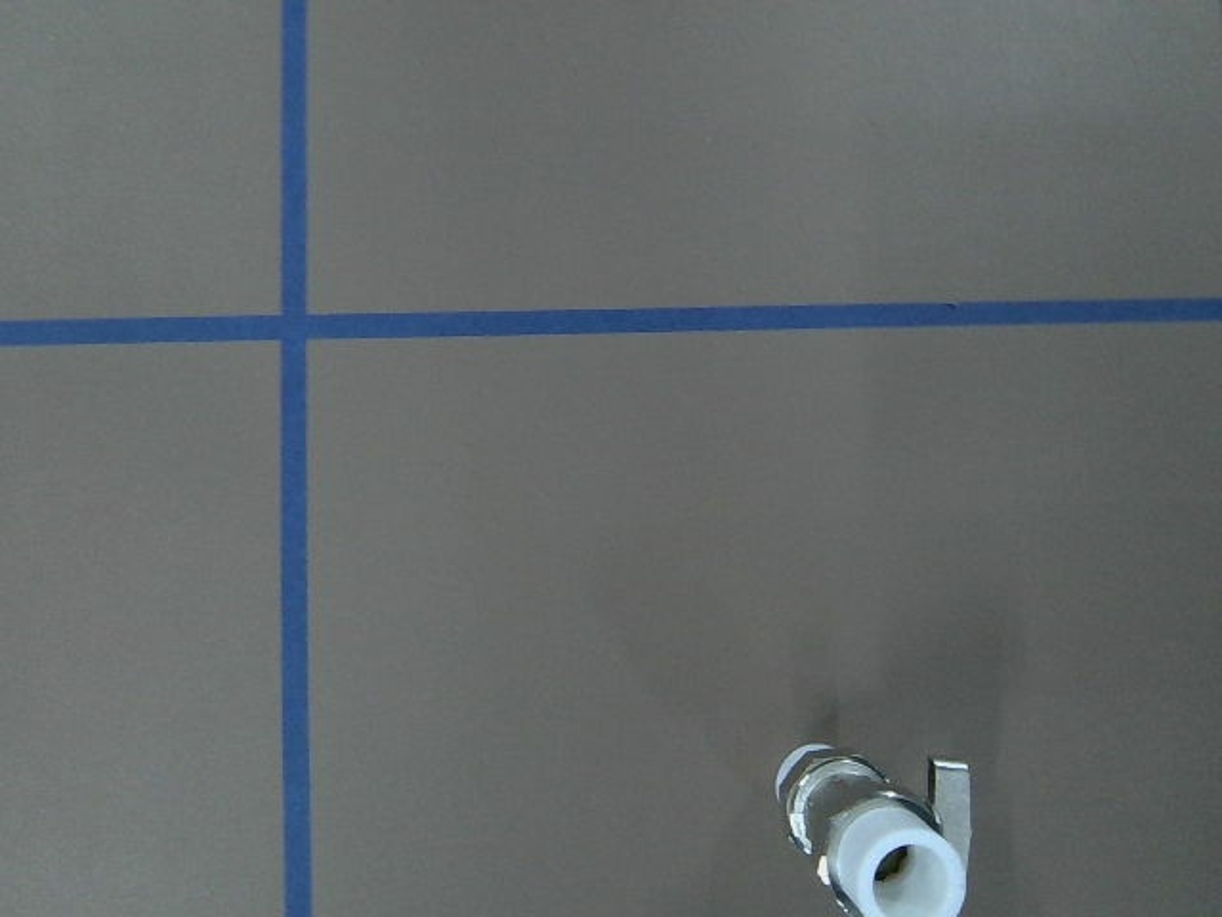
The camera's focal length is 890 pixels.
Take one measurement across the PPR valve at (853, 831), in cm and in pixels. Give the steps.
Real size ≈ 6.2 cm
Opposite edges: (789, 831), (970, 831)
Size in pixels = 970 - 789 = 181 px
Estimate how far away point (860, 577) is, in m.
0.364
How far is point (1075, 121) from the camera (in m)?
0.380
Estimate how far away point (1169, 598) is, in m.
0.372
